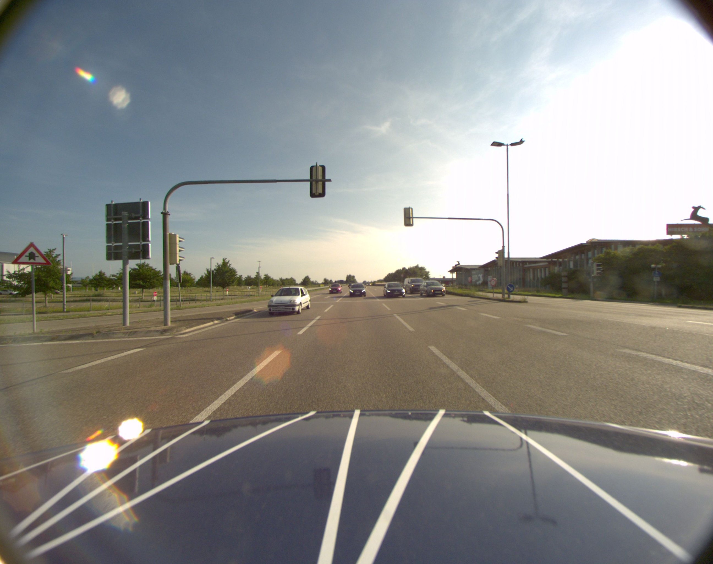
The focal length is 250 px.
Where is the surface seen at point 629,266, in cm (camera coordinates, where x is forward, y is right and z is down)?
(2536, 2751, -183)

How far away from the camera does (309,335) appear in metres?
8.12

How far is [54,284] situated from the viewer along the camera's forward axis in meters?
30.5

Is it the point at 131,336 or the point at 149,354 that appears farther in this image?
the point at 131,336

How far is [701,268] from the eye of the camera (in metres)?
21.2

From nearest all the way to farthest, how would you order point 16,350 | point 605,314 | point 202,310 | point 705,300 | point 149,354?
point 149,354 < point 16,350 < point 605,314 < point 202,310 < point 705,300

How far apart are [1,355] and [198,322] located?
190 inches

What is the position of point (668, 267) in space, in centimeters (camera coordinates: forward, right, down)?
(2559, 3177, -175)

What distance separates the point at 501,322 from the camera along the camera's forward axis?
30.3 ft

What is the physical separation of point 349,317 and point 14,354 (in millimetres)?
10213

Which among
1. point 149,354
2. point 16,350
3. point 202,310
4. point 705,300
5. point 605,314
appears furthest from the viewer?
point 705,300

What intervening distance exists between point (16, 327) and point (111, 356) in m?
11.4

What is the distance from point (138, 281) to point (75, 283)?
1486cm

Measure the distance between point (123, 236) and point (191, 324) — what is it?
399cm

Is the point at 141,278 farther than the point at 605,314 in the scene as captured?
Yes

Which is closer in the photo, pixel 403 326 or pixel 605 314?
pixel 403 326

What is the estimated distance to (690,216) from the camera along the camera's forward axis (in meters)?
30.6

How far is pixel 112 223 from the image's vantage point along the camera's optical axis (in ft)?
31.9

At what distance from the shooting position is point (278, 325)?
10.3 metres

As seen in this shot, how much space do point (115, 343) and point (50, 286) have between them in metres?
38.5

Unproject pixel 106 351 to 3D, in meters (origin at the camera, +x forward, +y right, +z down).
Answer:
(6.83, -6.86, 1.82)

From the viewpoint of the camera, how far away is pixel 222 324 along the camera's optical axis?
35.5ft

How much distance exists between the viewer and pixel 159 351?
21.6ft
